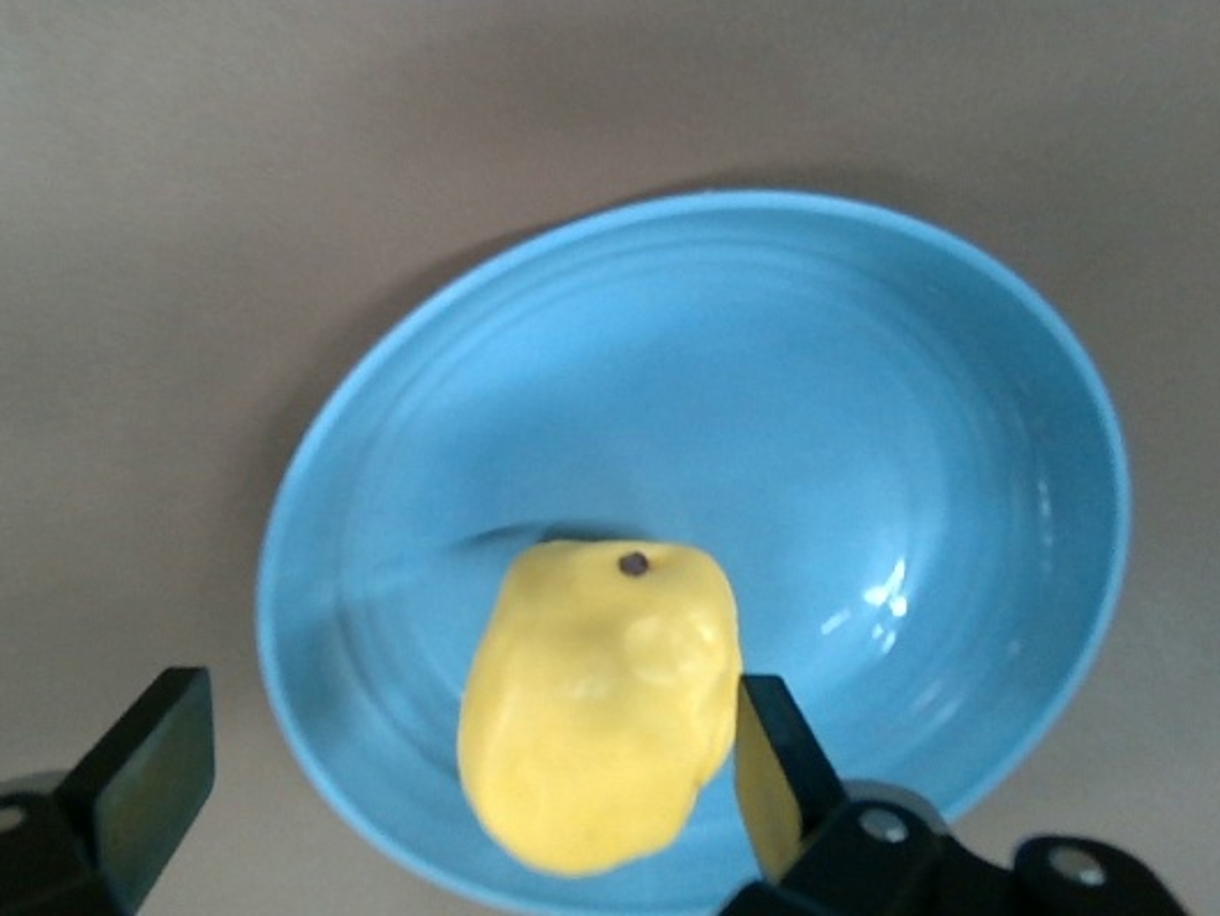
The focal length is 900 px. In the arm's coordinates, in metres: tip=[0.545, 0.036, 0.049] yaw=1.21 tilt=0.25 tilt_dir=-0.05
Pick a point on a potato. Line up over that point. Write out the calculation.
Potato: pixel (603, 697)
Where the gripper would land: (475, 541)
Offset right in the picture ~ 0.024 m
Offset up in the picture ~ -0.009 m
Picture right, in the arm's axes = (cos(yaw), sin(yaw)) = (cos(1.21), sin(1.21)) = (0.353, 0.936)
Picture up, in the arm's axes = (-sin(yaw), cos(yaw)) = (-0.936, 0.353)
Move = offset right * picture right + offset up * picture up = 0.024 * (0.353, 0.936) + (-0.009) * (-0.936, 0.353) = (0.017, 0.019) m
New position = tip + move = (0.545, 0.036) + (0.017, 0.019) = (0.562, 0.055) m
Length of the move = sqrt(0.017**2 + 0.019**2) = 0.025 m
Already lined up (within 0.02 m)? 0.025 >= 0.02, so no
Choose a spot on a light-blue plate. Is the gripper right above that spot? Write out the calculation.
Light-blue plate: pixel (905, 409)
Where the gripper would land: (475, 541)
Offset right in the picture ~ 0.102 m
Offset up in the picture ~ 0.029 m
Picture right, in the arm's axes = (cos(yaw), sin(yaw)) = (cos(1.21), sin(1.21)) = (0.353, 0.936)
Picture up, in the arm's axes = (-sin(yaw), cos(yaw)) = (-0.936, 0.353)
Move = offset right * picture right + offset up * picture up = 0.102 * (0.353, 0.936) + 0.029 * (-0.936, 0.353) = (0.009, 0.106) m
New position = tip + move = (0.545, 0.036) + (0.009, 0.106) = (0.554, 0.142) m
Length of the move = sqrt(0.009**2 + 0.106**2) = 0.106 m
Lined up (within 0.02 m)? 0.106 >= 0.02, so no
